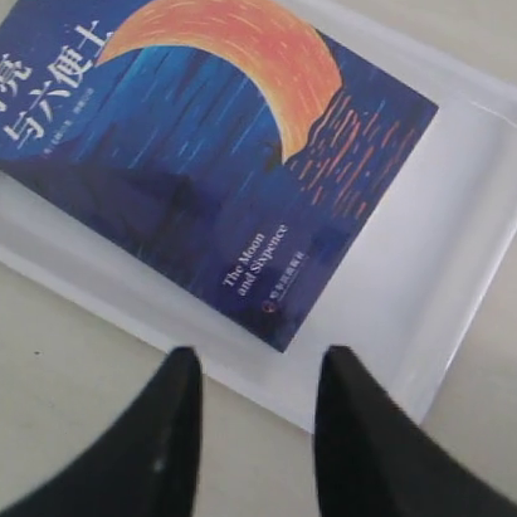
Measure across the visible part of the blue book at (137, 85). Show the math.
True size ≈ 20.1 cm
Endpoints: (15, 6), (360, 229)
Size in pixels = √((360 - 15)² + (229 - 6)²) = 411 px
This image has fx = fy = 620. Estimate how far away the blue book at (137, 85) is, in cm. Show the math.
Distance from the camera = focal length × true size / size in pixels = 620 × 20.1 / 411 = 30.3 cm
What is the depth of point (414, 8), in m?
0.329
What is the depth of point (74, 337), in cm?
31.0
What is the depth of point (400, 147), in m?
0.301
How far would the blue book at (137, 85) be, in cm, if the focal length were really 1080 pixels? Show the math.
Distance from the camera = focal length × true size / size in pixels = 1080 × 20.1 / 411 = 52.8 cm
